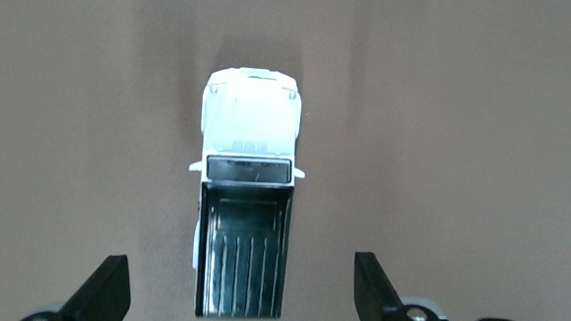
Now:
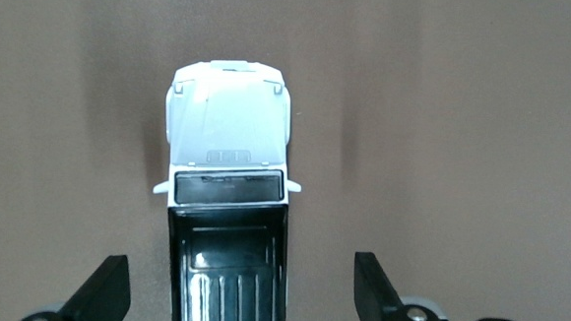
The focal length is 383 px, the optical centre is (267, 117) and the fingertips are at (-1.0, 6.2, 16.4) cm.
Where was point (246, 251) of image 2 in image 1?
[259, 220]
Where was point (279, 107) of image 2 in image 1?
[292, 109]
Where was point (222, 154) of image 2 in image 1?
[244, 143]
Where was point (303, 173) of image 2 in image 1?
[307, 163]
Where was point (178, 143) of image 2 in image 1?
[211, 132]
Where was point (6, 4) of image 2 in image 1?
[77, 9]
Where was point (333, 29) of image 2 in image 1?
[341, 46]
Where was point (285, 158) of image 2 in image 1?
[293, 150]
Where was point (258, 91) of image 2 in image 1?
[276, 95]
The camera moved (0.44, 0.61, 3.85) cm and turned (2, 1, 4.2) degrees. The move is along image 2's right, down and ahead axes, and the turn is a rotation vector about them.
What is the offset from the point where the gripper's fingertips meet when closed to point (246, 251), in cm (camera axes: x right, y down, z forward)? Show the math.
Same point in image 1: (259, 220)
Lens distortion: small
Without the rotation = (259, 220) rotated by (-2, -1, -4.2) degrees = (260, 235)
Shift in y = 235 - 251 = -16 px
Pixels from centre = 235 - 117 = 118 px
Depth = (focal length · move down - pixels from centre · move ahead) / shift = (383 · 0.61 - 118 · 3.85) / (-16) = (233.63 - 454.3) / (-16) = -220.67 / (-16) = 13.8 cm
Right of the camera = (x - centre x) · depth / focal length = (246 - 267) · 13.8 / 383 = -0.8 cm
Down from the camera = (y - centre y) · depth / focal length = (251 - 117) · 13.8 / 383 = 4.8 cm
From the fingertips = (right, down, depth) - fingertips = (-0.8, 4.8, 13.8) - (-1.0, 6.2, 16.4) = (0.2, -1.4, -2.6) cm
Would the fingertips close on that exact spot? maybe
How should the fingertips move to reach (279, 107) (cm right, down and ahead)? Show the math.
Same point in image 1: (292, 109)
Lens distortion: small
Without the rotation = (292, 109) rotated by (-2, -1, -4.2) degrees = (285, 121)
Shift in y = 121 - 107 = 14 px
Pixels from centre = 121 - 117 = 4 px
Depth = (focal length · move down - pixels from centre · move ahead) / shift = (383 · 0.61 - 4 · 3.85) / 14 = (233.63 - 15.4) / 14 = 218.23 / 14 = 15.6 cm
Right of the camera = (x - centre x) · depth / focal length = (279 - 267) · 15.6 / 383 = 0.5 cm
Down from the camera = (y - centre y) · depth / focal length = (107 - 117) · 15.6 / 383 = -0.4 cm
From the fingertips = (right, down, depth) - fingertips = (0.5, -0.4, 15.6) - (-1.0, 6.2, 16.4) = (1.5, -6.6, -0.8) cm
Would the fingertips close on that exact spot? no
